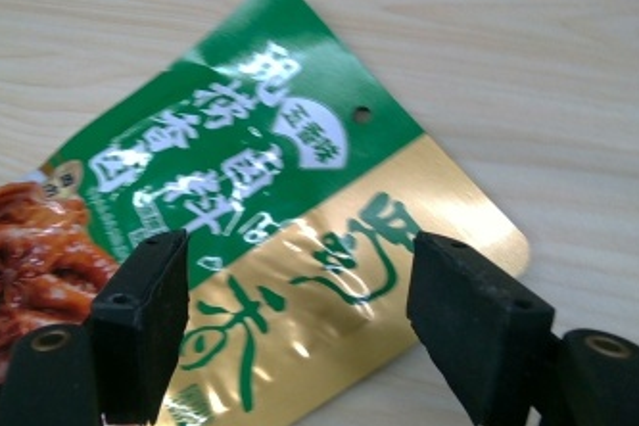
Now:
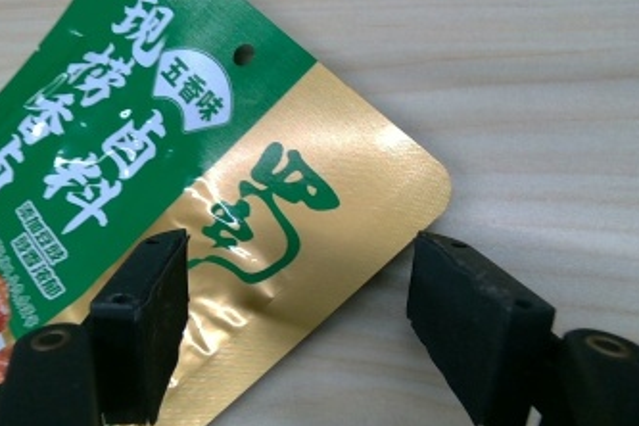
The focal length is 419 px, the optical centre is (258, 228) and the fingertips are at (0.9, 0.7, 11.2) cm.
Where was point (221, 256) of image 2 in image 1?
[328, 278]
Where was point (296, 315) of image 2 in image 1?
[387, 337]
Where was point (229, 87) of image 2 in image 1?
[345, 138]
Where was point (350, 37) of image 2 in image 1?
[447, 107]
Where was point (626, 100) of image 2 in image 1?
out of view
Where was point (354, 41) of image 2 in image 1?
[450, 110]
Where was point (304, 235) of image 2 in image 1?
[401, 272]
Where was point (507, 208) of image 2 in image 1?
[575, 274]
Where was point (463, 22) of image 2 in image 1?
[548, 113]
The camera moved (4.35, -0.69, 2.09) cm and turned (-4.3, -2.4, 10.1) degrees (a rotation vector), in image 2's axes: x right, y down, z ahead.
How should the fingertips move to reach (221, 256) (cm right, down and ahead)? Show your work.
Match in image 1: (328, 278)
Lens distortion: small
With the camera's turn undone = (328, 278) rotated by (4.3, 2.4, -10.1) degrees = (351, 232)
Parallax in x = 351 - 221 = 130 px
Pixels from centre = 351 - 258 = 93 px
Depth = (focal length * move right - pixels from centre * move ahead) / parallax = (419 * 4.35 - 93 * 2.09) / 130 = (1822.65 - 194.37) / 130 = 1628.28 / 130 = 12.5 cm
Right of the camera = (x - centre x) * depth / focal length = (221 - 258) * 12.5 / 419 = -1.1 cm
Down from the camera = (y - centre y) * depth / focal length = (256 - 228) * 12.5 / 419 = 0.8 cm
From the fingertips = (right, down, depth) - fingertips = (-1.1, 0.8, 12.5) - (0.9, 0.7, 11.2) = (-2.0, 0.1, 1.3) cm
Is that point where the fingertips would close? maybe
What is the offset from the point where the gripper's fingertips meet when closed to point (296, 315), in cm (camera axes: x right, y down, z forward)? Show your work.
Match in image 1: (387, 337)
Lens distortion: small
With the camera's turn undone = (387, 337) rotated by (4.3, 2.4, -10.1) degrees = (419, 280)
Parallax in x = 419 - 296 = 123 px
Pixels from centre = 419 - 258 = 161 px
Depth = (focal length * move right - pixels from centre * move ahead) / parallax = (419 * 4.35 - 161 * 2.09) / 123 = (1822.65 - 336.49) / 123 = 1486.16 / 123 = 12.1 cm
Right of the camera = (x - centre x) * depth / focal length = (296 - 258) * 12.1 / 419 = 1.1 cm
Down from the camera = (y - centre y) * depth / focal length = (315 - 228) * 12.1 / 419 = 2.5 cm
From the fingertips = (right, down, depth) - fingertips = (1.1, 2.5, 12.1) - (0.9, 0.7, 11.2) = (0.2, 1.8, 0.9) cm
Is that point where the fingertips would close? no
